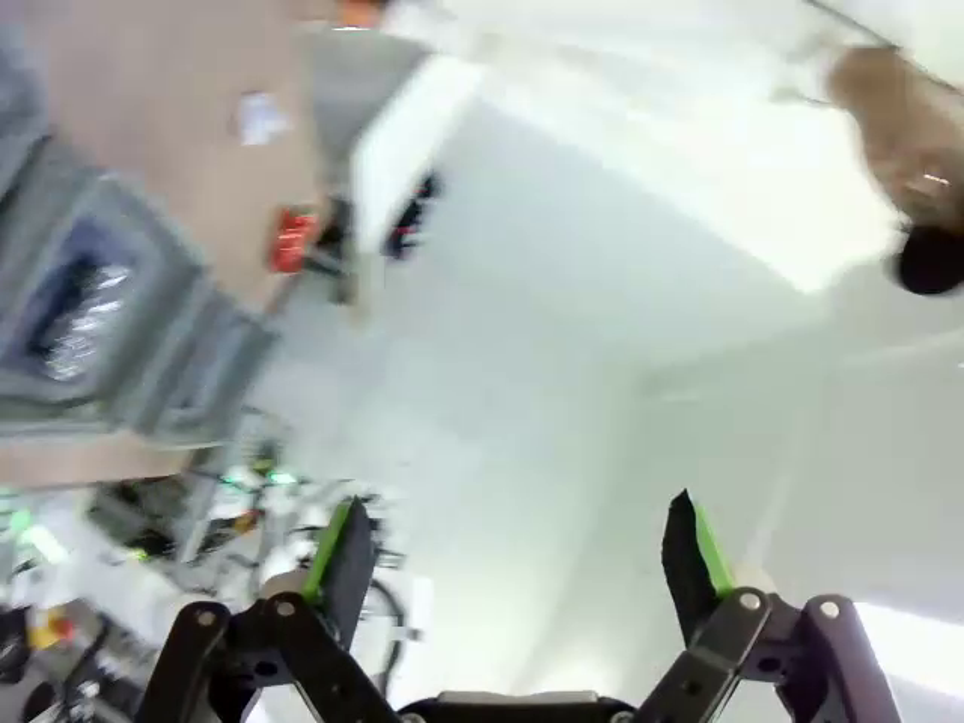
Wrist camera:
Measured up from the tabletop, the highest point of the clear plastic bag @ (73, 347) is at 5.1 centimetres.
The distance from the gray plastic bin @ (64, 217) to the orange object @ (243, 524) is 205.5 centimetres.
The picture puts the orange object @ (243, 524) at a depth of 204.5 centimetres.
